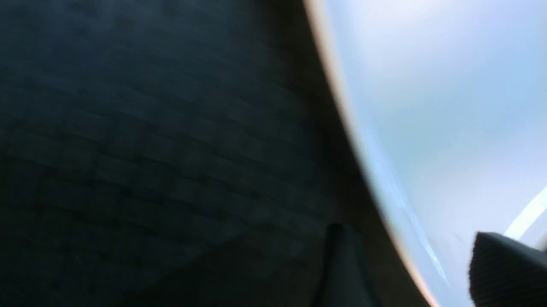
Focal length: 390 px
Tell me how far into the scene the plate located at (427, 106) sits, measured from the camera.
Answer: about 16.6 cm
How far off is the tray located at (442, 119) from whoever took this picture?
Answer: about 17.2 cm
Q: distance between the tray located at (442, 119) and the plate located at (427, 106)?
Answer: about 1.2 cm
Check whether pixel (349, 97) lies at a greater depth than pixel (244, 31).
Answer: yep
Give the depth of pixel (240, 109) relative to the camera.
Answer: about 12.5 cm
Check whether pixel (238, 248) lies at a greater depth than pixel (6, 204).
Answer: yep
